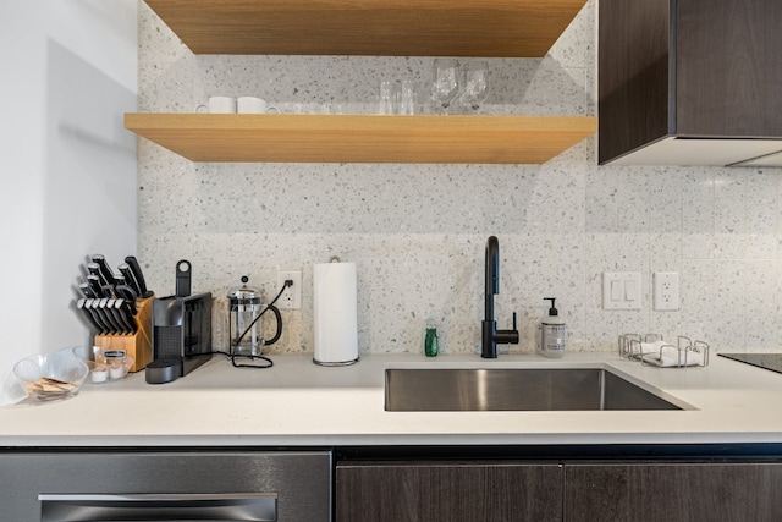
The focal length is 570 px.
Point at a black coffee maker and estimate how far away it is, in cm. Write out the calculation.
Pixel: (180, 330)
Endpoints: (169, 382), (190, 263)
Size in pixels = sqrt((190 - 169)**2 + (382 - 263)**2) = 121 px
True size ~ 30.6 cm
Depth = focal length * true size / size in pixels = 570 * 30.6 / 121 = 144.1 cm
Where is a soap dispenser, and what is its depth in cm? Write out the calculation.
Pixel: (552, 333)
Endpoints: (551, 297), (552, 357)
Size in pixels = sqrt((552 - 551)**2 + (357 - 297)**2) = 60 px
True size ~ 17.1 cm
Depth = focal length * true size / size in pixels = 570 * 17.1 / 60 = 162.4 cm
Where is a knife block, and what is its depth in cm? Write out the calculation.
Pixel: (135, 340)
Endpoints: (131, 371), (153, 296)
Size in pixels = sqrt((153 - 131)**2 + (371 - 296)**2) = 78 px
True size ~ 20.4 cm
Depth = focal length * true size / size in pixels = 570 * 20.4 / 78 = 149.1 cm
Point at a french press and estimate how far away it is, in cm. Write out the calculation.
Pixel: (248, 320)
Endpoints: (244, 275), (252, 356)
Size in pixels = sqrt((252 - 244)**2 + (356 - 275)**2) = 81 px
True size ~ 23.5 cm
Depth = focal length * true size / size in pixels = 570 * 23.5 / 81 = 165.4 cm
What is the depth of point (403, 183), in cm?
168.6
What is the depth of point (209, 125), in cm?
131.2
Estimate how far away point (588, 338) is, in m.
1.704
